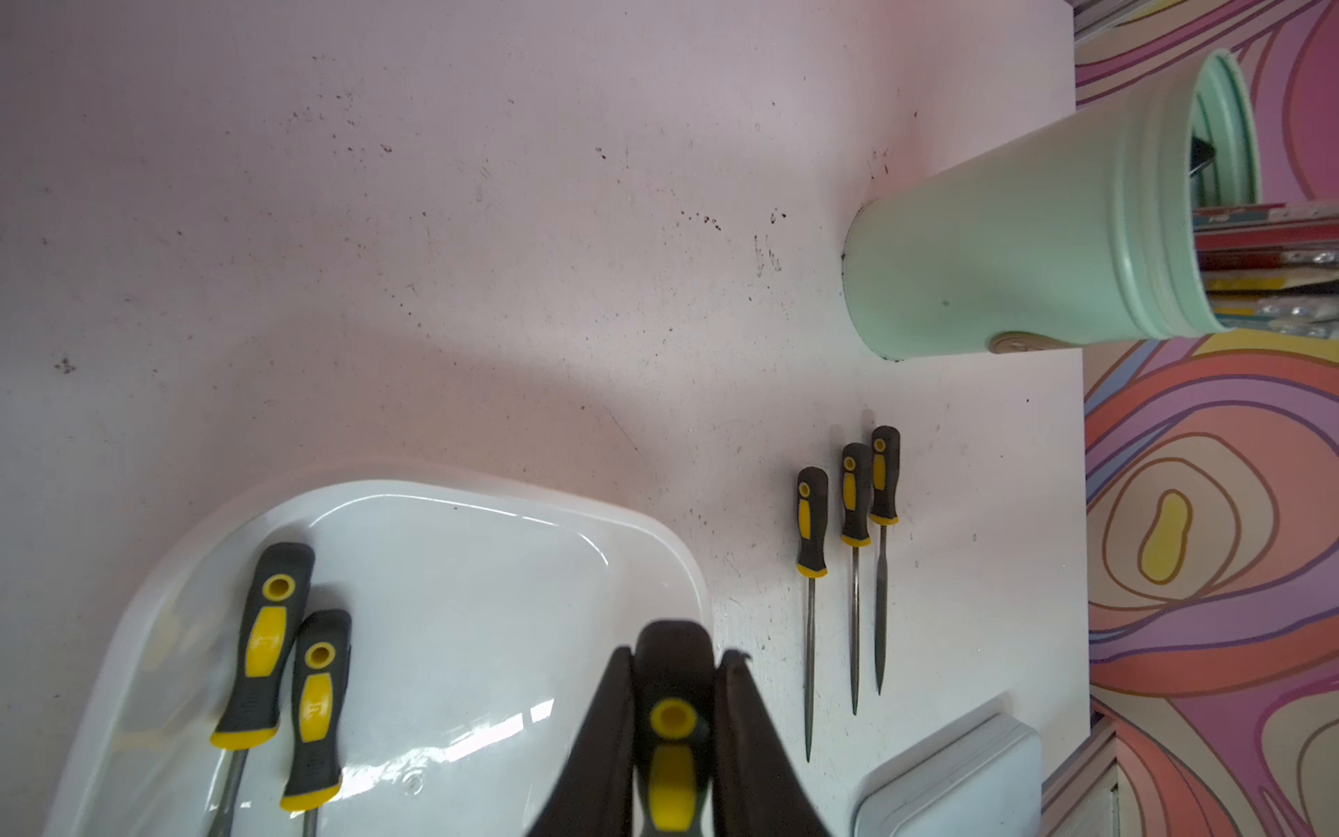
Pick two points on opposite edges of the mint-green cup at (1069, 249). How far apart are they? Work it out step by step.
True span: about 10.0 cm
Edges: (1020, 138), (1110, 340)
Span in pixels = sqrt((1110 - 1020)^2 + (340 - 138)^2) = 221 px
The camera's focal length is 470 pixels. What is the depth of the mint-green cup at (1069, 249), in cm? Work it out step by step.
Depth = focal length * true span / span in pixels = 470 * 10.0 / 221 = 21.3 cm
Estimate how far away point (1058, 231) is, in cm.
20.6
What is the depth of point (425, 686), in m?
0.189
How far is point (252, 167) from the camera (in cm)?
16.4
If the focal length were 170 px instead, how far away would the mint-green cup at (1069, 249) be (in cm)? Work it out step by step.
Depth = focal length * true span / span in pixels = 170 * 10.0 / 221 = 7.7 cm
